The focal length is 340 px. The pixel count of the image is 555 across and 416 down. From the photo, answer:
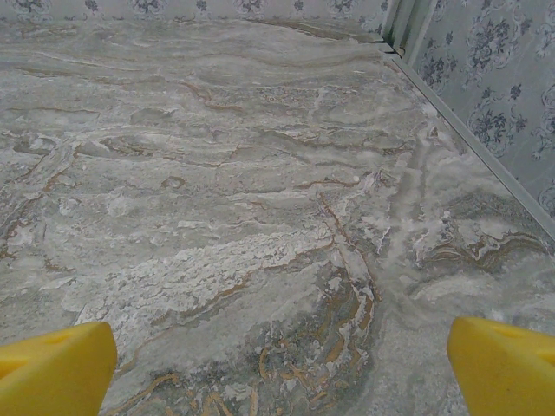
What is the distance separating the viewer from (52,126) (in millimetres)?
248

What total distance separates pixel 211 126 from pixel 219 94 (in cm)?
4.8

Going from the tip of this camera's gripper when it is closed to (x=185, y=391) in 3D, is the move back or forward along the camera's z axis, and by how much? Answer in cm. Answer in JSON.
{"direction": "forward", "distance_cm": 5.0}

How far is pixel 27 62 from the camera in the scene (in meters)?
0.301

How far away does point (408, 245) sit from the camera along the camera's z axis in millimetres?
203

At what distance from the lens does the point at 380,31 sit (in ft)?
1.483

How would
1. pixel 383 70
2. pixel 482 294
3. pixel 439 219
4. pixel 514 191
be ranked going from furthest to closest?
pixel 383 70 → pixel 514 191 → pixel 439 219 → pixel 482 294

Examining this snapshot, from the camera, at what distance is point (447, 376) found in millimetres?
155

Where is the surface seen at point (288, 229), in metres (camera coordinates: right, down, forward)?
(0.006, 0.013, 0.204)

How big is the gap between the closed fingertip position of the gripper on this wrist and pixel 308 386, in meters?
0.071

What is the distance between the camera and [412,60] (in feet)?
1.492

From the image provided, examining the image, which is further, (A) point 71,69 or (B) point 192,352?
(A) point 71,69

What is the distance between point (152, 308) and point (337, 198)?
0.426ft

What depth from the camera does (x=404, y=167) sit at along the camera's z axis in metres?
0.250

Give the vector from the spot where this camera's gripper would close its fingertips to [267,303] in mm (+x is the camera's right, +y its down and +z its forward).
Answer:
(-7, 13, 78)

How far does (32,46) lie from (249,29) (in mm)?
218

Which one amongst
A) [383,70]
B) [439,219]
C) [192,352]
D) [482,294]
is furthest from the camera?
[383,70]

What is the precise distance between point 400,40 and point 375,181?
304mm

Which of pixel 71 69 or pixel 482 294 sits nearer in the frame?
pixel 482 294

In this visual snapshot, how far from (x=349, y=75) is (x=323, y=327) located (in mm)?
257

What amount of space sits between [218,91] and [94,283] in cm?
19.3

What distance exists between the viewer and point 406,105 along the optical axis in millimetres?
307

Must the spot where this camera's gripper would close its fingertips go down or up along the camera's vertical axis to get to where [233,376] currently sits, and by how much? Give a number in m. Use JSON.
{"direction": "down", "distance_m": 0.039}

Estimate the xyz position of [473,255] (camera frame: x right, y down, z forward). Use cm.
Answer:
(11.7, 2.8, 20.2)

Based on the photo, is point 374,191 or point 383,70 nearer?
point 374,191

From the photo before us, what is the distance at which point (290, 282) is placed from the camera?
0.593ft

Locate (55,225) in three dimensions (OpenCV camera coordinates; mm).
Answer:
(-127, 10, 192)
